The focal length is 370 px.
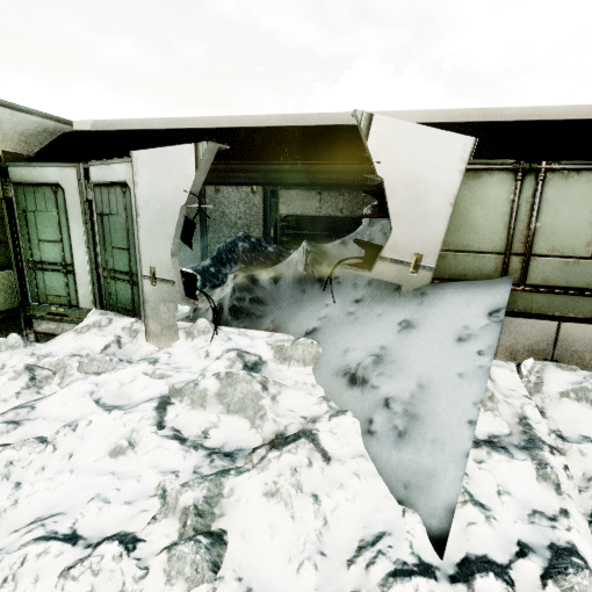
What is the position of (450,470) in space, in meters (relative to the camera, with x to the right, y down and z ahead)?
(1.21, 1.36, 2.74)

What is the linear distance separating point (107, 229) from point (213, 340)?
8.70 ft

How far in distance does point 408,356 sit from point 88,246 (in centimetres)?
563

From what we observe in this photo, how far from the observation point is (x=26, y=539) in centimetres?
250

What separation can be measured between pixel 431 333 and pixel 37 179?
6.84 metres

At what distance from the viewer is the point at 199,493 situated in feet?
8.72

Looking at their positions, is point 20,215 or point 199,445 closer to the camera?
point 199,445

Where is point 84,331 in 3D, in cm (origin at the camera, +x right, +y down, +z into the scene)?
(-306, 53, 555)

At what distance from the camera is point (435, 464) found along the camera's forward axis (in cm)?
284

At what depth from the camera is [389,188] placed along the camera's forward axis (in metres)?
4.60

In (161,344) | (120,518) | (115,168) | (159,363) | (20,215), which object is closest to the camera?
(120,518)

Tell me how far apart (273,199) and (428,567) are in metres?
8.34

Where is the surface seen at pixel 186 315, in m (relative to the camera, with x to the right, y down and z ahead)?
(-2.18, 0.40, 7.58)

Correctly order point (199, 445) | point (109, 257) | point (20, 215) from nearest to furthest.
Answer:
point (199, 445) < point (109, 257) < point (20, 215)

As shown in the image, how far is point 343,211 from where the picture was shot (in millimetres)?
8877

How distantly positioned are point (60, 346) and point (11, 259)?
311 cm

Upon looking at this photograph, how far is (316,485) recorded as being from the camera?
9.35ft

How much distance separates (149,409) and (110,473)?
743 millimetres

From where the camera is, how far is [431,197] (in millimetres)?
4598

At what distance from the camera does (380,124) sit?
444cm

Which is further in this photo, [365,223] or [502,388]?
[365,223]

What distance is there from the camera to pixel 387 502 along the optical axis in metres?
2.71
